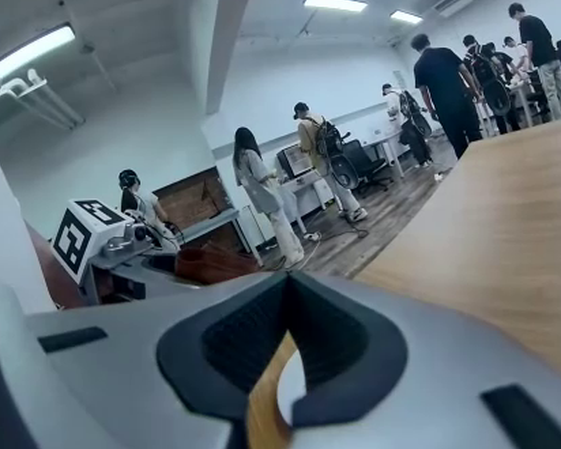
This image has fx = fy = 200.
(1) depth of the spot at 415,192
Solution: I'd say 2.43 meters.
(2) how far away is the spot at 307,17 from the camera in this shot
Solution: 2.31 meters, roughly.
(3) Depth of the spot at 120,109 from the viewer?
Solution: Close to 2.23 meters.
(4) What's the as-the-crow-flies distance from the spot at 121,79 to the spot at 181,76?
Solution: Estimated: 0.94 meters.
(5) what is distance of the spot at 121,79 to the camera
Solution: Roughly 2.10 meters from the viewpoint.
